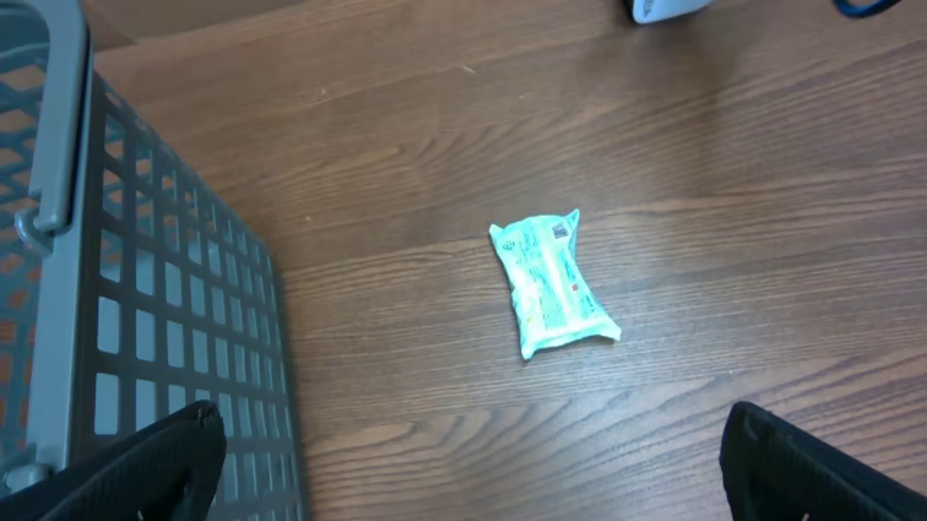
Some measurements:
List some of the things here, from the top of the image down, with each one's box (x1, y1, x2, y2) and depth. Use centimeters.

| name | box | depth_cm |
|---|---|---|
| gray plastic basket | [0, 0, 309, 520] | 23.2 |
| light blue plastic packet | [488, 210, 621, 360] | 39.6 |

